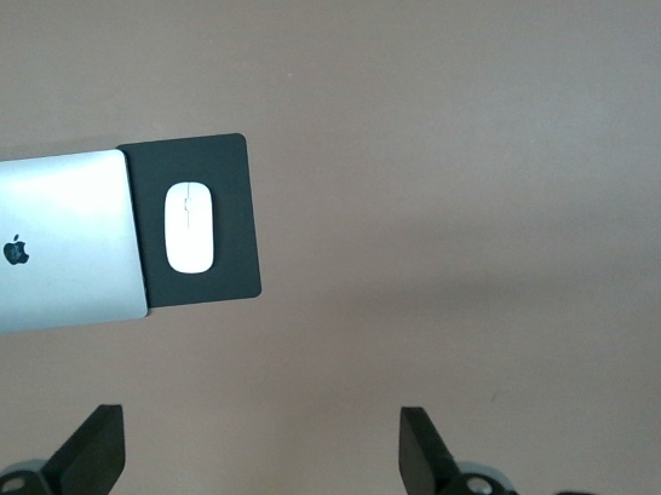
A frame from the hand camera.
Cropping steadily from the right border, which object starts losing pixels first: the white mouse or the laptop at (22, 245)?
the white mouse
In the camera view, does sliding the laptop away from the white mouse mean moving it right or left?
left
